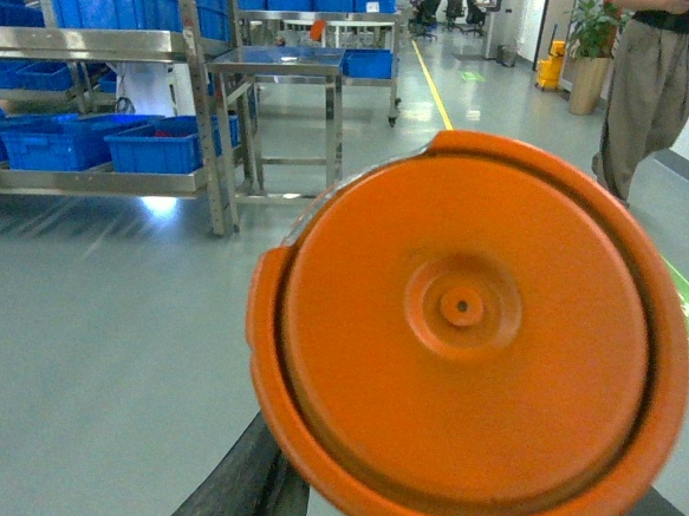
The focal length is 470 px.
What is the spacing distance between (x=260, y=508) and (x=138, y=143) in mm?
2133

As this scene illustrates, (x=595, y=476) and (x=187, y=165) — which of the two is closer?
(x=595, y=476)

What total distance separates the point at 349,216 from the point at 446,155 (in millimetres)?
16

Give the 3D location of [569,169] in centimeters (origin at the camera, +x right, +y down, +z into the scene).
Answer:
(3.3, -1.3, 6.8)

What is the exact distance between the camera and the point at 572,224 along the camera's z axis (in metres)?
0.064

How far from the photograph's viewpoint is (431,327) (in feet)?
0.226

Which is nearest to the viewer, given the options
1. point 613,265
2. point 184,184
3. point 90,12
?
point 613,265

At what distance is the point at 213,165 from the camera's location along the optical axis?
210.2 cm

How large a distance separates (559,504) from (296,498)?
3.9 centimetres

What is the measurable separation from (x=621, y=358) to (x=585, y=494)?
19 mm

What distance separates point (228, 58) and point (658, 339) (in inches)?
89.06

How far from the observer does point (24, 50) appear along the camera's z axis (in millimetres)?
1756

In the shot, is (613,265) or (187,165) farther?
(187,165)

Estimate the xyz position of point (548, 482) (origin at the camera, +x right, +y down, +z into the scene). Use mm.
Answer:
(29, 32, 65)

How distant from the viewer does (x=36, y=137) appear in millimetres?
2008

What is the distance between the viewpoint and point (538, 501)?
65 mm

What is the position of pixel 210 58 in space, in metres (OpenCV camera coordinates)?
(-0.584, -0.875, 2.101)

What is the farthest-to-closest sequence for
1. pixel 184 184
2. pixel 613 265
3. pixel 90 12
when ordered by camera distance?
pixel 184 184, pixel 90 12, pixel 613 265

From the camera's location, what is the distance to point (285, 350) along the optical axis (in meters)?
0.068

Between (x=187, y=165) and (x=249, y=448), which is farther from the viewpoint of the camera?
(x=187, y=165)

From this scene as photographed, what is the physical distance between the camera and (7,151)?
2.049 metres

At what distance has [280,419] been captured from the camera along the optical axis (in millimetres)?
66

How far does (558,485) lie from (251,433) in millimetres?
45
